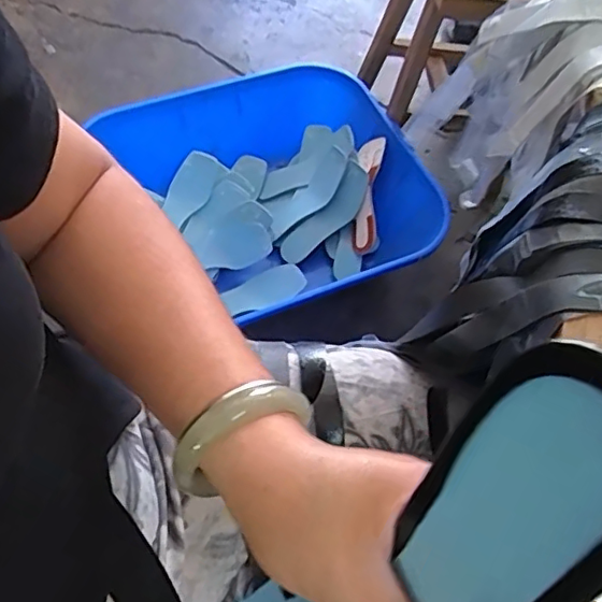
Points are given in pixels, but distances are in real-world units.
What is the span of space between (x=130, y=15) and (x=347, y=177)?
0.81 meters

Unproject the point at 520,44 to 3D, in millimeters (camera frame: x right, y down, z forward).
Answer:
(205, -236, 605)

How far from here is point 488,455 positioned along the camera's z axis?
0.593 ft

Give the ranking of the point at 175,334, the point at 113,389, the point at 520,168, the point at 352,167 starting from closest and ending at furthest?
the point at 175,334
the point at 113,389
the point at 520,168
the point at 352,167

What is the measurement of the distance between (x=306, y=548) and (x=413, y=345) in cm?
34.5

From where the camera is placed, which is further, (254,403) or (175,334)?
(175,334)

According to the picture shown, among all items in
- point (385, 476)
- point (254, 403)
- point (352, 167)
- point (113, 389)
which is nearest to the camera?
point (385, 476)

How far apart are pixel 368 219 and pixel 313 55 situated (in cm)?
57.9

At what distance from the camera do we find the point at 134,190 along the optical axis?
1.204 feet

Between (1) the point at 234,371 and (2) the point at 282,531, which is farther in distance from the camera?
(1) the point at 234,371

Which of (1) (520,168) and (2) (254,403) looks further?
(1) (520,168)

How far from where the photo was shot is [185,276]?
0.33 m

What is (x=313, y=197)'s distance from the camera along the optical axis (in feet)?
4.17

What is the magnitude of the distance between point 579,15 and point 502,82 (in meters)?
0.12

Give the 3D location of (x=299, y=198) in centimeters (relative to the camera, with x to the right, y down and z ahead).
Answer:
(-0.3, -20.1, 127.3)

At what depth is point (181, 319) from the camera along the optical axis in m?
0.30

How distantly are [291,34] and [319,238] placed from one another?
2.190ft

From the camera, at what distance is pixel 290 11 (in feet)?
5.58

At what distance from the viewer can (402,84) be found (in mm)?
1265

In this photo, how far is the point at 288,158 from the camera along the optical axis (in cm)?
132.5

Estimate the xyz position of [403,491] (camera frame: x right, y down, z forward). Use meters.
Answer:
(0.037, 0.068, 0.214)

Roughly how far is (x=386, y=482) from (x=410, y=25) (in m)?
1.56

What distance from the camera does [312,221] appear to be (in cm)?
123.5
